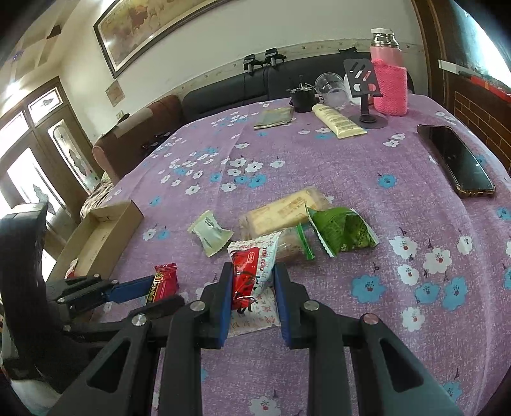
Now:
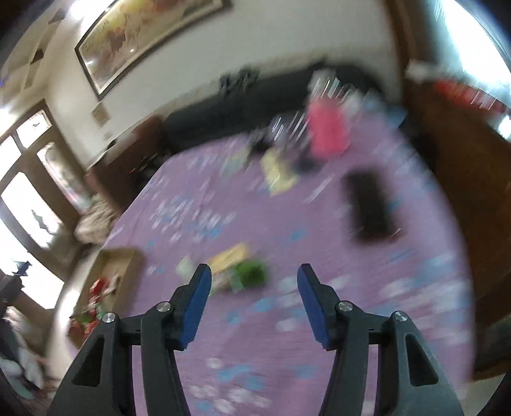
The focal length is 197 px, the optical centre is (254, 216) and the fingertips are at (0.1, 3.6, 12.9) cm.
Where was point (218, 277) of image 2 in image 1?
[274, 238]
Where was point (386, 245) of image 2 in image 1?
[490, 201]
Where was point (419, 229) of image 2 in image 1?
out of view
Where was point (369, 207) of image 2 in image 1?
[459, 159]
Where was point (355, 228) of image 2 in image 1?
[454, 180]
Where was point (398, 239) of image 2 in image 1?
[497, 195]
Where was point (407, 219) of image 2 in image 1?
[495, 177]
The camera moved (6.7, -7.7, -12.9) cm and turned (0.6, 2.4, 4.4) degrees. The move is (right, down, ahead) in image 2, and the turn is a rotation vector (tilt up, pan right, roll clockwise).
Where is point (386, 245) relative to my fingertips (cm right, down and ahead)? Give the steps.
In image 1: (490, 201)
Lens distortion: too large to triangulate
Depth by eye ≈ 23.1 cm
Right of the camera ≈ 18.8 cm
Down from the camera ≈ 4.2 cm
Offset = (right, down, depth) − fingertips = (18.8, 4.2, 23.1) − (0.1, 3.6, 12.9) = (18.7, 0.6, 10.2) cm
Would closing now pinch that exact spot? no
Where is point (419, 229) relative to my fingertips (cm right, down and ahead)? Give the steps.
In image 1: out of view, so can't triangulate
Depth by eye ≈ 21.5 cm
Right of the camera ≈ 24.4 cm
Down from the camera ≈ 2.0 cm
Offset = (right, down, depth) − fingertips = (24.4, 2.0, 21.5) − (0.1, 3.6, 12.9) = (24.3, -1.6, 8.6) cm
Would closing now pinch that exact spot? no
